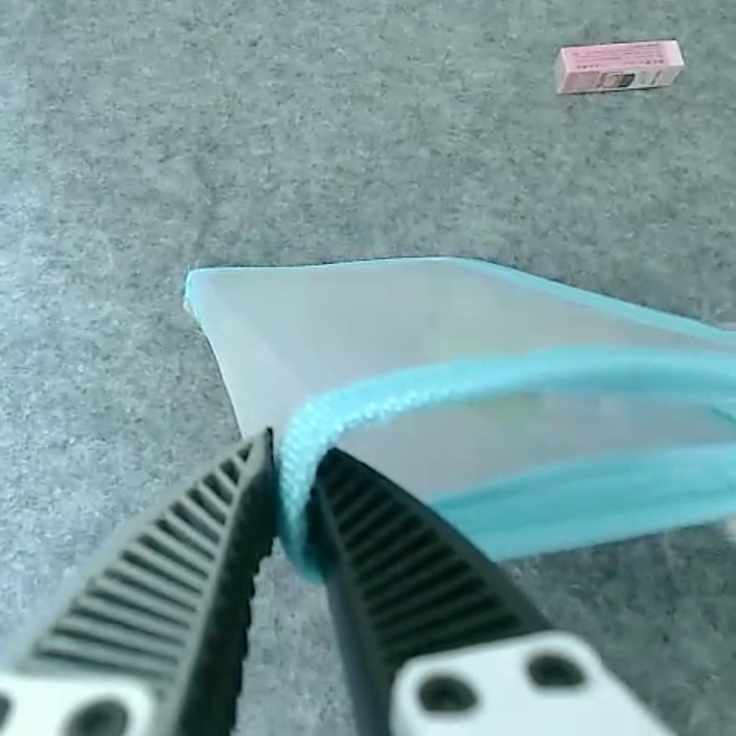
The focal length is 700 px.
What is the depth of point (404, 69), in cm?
34.2
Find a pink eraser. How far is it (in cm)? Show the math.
Location: (617, 67)
Opposite edges: (556, 71), (681, 62)
Span in the image = sqrt((681 - 556)**2 + (71 - 62)**2) = 125 px
Real span ~ 5.8 cm
Depth = focal length * real span / span in the image = 700 * 5.8 / 125 = 32.5 cm
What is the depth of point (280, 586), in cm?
27.7
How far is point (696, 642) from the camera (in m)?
0.269
